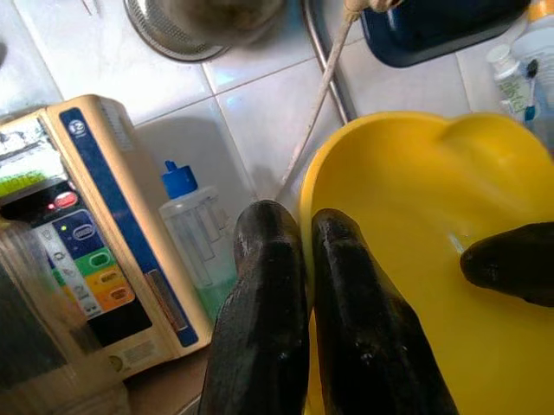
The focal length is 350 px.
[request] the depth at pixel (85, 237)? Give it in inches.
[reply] 12.6 inches.
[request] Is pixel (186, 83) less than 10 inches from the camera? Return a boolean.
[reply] False
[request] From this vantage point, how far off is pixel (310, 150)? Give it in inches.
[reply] 20.9 inches.
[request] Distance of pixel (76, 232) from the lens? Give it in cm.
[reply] 31.8 centimeters.
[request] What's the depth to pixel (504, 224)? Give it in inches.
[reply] 6.5 inches.
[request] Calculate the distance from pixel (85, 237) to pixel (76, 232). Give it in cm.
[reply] 0.9 centimeters.
